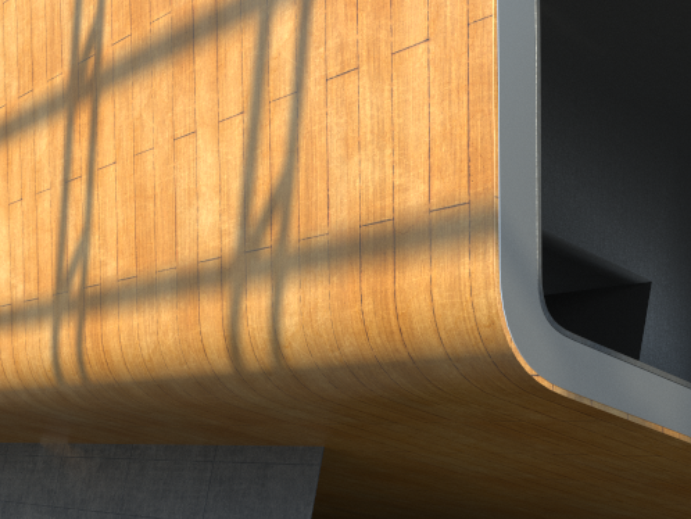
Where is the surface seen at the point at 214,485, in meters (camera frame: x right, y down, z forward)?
(-1.18, 2.01, 10.85)

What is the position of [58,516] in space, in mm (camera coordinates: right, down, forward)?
(-3164, 2805, 13141)

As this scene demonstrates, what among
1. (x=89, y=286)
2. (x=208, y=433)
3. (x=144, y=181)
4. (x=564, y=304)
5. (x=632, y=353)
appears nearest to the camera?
(x=144, y=181)

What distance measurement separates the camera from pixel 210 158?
26.7 feet

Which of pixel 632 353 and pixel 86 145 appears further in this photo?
pixel 632 353

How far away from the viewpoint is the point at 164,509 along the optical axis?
1141cm

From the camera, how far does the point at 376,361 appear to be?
22.5 ft

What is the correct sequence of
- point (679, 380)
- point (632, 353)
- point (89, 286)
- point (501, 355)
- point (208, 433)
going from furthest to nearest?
point (632, 353), point (208, 433), point (89, 286), point (679, 380), point (501, 355)

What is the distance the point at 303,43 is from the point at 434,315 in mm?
1967

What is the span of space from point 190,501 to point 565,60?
7175 mm

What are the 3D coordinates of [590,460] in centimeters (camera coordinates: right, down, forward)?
(161, 131, 799)

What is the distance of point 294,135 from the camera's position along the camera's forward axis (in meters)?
7.41

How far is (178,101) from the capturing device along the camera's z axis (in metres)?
8.51

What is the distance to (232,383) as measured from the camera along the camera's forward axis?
811 centimetres

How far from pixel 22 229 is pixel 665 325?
8930mm

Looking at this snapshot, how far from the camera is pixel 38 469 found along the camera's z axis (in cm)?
1392

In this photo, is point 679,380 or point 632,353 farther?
point 632,353

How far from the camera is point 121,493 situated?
1218cm

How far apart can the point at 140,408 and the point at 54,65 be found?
9.26 ft

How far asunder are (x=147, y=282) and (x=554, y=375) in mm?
3551

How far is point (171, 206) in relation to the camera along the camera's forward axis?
852 centimetres

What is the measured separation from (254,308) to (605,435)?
226 cm

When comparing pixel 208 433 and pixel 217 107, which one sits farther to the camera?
pixel 208 433
